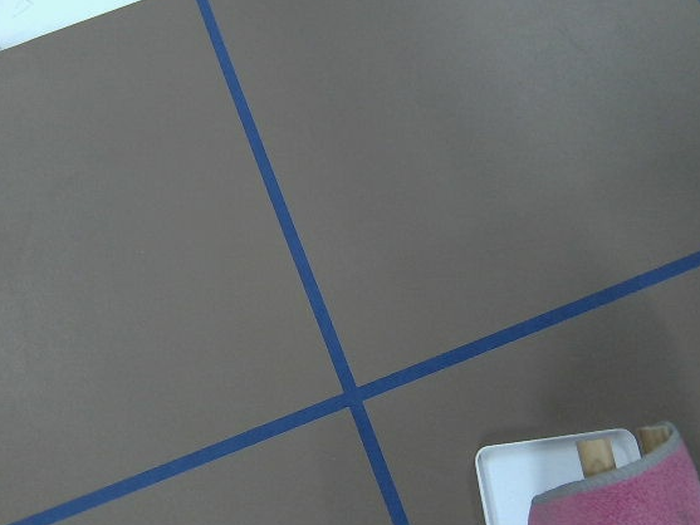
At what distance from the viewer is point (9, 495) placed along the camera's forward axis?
405 millimetres

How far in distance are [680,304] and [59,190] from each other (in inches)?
19.14

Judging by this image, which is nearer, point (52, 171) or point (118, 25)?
point (52, 171)

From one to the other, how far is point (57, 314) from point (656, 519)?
16.10 inches

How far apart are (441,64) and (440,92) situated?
27 mm

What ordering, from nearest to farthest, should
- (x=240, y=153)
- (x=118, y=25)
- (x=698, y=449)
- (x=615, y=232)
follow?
(x=698, y=449), (x=615, y=232), (x=240, y=153), (x=118, y=25)

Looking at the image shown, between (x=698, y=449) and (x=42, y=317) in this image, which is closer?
(x=698, y=449)

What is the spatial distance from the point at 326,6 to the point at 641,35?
0.883ft

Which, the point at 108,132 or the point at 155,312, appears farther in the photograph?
the point at 108,132

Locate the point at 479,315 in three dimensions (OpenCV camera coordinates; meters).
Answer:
(0.094, 0.039, 0.427)

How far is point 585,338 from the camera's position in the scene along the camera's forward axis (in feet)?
1.372

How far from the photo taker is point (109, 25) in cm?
52.4

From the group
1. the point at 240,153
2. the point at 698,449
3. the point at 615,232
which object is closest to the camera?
the point at 698,449

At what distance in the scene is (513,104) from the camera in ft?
1.567

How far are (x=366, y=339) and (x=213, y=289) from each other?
0.123m

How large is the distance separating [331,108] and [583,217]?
0.715 ft

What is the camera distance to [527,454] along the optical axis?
1.294 ft

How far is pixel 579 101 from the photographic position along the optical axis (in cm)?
47.5

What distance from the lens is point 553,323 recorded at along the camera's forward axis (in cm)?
42.3

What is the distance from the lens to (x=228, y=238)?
0.455 meters

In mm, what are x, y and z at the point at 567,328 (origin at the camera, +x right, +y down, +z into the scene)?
(155, 47, 421)

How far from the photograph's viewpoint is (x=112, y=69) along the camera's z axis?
20.04 inches

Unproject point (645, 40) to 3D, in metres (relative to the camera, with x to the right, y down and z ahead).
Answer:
(0.246, -0.185, 0.489)
